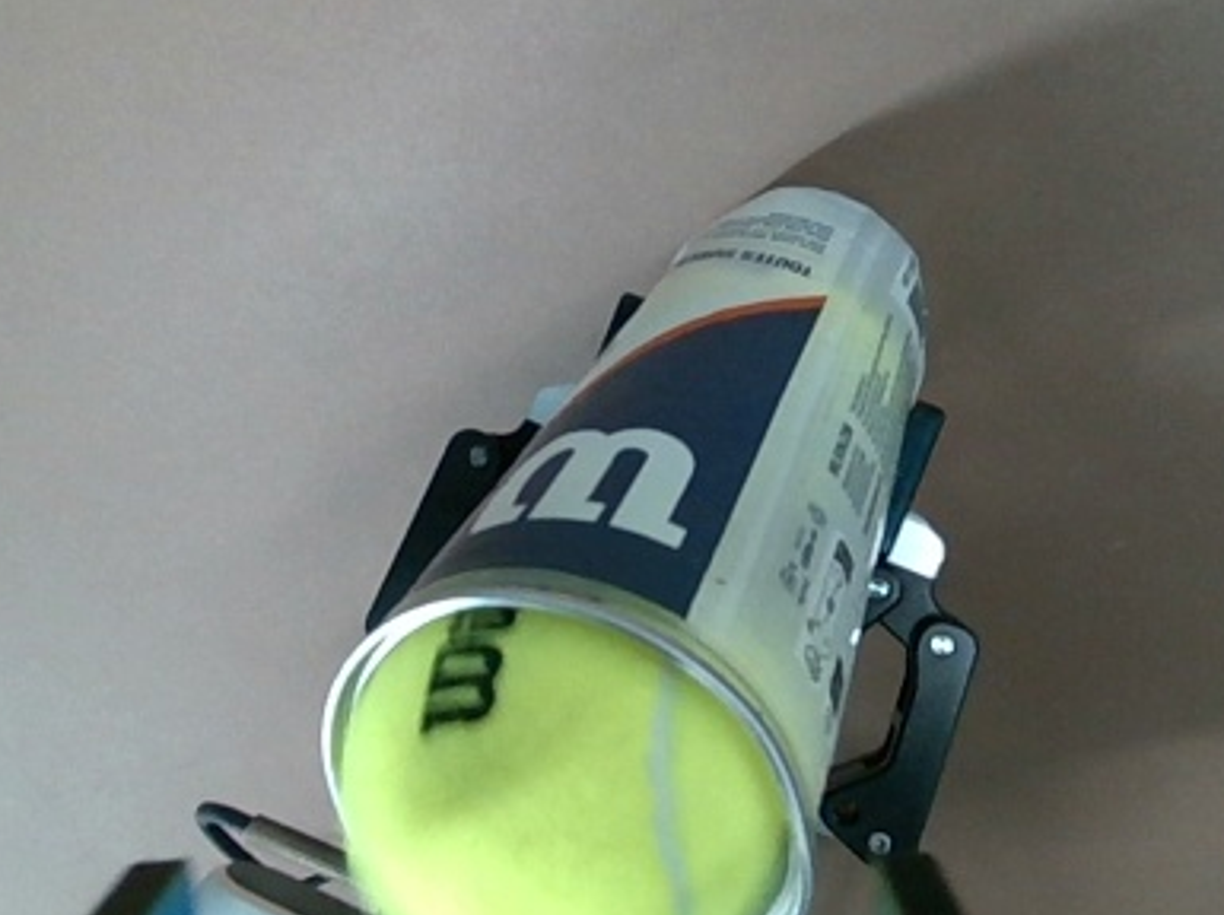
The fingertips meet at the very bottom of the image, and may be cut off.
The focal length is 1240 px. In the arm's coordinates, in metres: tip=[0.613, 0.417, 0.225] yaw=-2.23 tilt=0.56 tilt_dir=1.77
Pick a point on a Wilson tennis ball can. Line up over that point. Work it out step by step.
Wilson tennis ball can: pixel (669, 551)
Where the gripper would land: (543, 874)
Gap right in the picture ≈ 0.006 m
Gap up in the picture ≈ 0.033 m
Picture right, in the arm's axes = (cos(yaw), sin(yaw)) = (cos(-2.23), sin(-2.23)) = (-0.612, -0.790)
Picture up, in the arm's axes = (-sin(yaw), cos(yaw)) = (0.790, -0.612)
Move = gap right · picture right + gap up · picture up = 0.006 · (-0.612, -0.790) + 0.033 · (0.790, -0.612) = (0.022, -0.025) m
Goal = tip + move = (0.613, 0.417) + (0.022, -0.025) = (0.635, 0.392) m
Distance to move = √(0.022² + (-0.025)²) = 0.033 m
Already lined up (within 0.02 m)? 0.033 ≥ 0.02, so no
